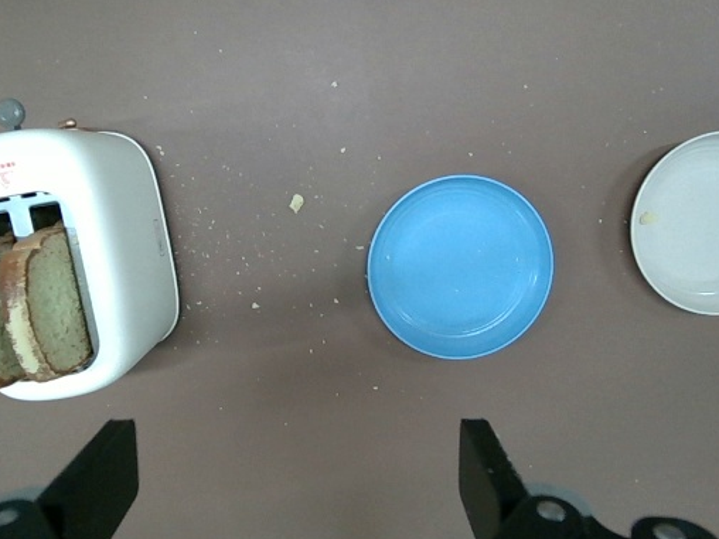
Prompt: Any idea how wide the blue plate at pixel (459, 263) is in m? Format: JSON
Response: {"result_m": 0.199}

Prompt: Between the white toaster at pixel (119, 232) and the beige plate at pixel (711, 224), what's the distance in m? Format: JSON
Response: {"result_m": 0.604}

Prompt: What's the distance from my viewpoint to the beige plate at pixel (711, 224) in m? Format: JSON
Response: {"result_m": 0.591}

